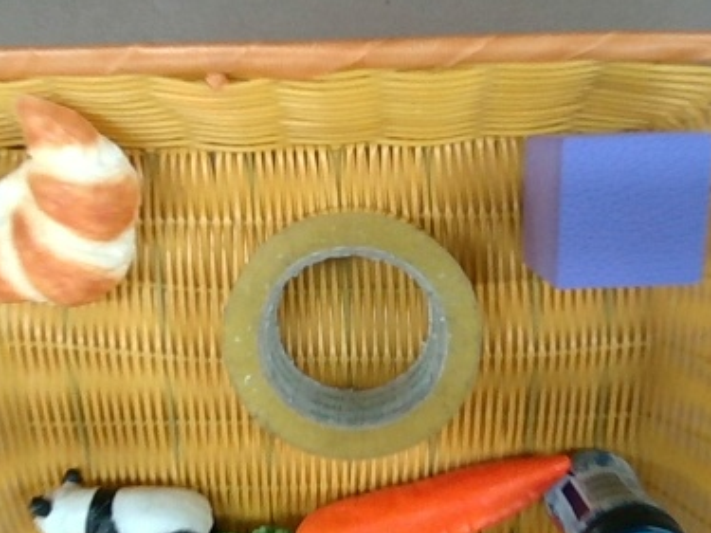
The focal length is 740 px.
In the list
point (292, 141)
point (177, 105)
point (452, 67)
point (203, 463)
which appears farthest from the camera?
point (203, 463)

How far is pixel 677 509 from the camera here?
359 mm

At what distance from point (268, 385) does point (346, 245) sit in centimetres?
7.1

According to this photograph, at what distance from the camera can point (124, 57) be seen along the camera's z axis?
0.294m

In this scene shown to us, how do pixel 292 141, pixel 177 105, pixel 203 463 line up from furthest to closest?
pixel 203 463
pixel 292 141
pixel 177 105

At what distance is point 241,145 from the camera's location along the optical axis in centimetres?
35.5

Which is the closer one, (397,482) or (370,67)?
(370,67)

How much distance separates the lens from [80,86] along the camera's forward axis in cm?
30.7

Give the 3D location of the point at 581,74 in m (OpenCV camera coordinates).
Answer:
(0.091, -0.077, 0.303)

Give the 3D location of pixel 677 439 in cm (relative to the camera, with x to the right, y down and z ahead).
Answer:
(16.1, 8.6, 35.9)

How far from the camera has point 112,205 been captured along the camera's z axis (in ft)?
1.036

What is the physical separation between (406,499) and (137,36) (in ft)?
0.847

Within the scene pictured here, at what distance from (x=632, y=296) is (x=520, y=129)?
0.329ft

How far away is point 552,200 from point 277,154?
0.132 m

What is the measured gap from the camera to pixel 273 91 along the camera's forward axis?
31.3 cm

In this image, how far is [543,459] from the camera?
361mm

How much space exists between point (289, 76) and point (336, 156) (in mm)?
63

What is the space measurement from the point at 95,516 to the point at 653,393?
285 millimetres

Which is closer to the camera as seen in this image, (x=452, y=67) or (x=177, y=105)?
(x=452, y=67)

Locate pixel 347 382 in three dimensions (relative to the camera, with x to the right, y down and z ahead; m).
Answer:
(-0.004, 0.060, 0.374)

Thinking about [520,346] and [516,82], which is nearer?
[516,82]

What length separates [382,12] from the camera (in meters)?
0.353

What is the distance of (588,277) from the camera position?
0.989 ft
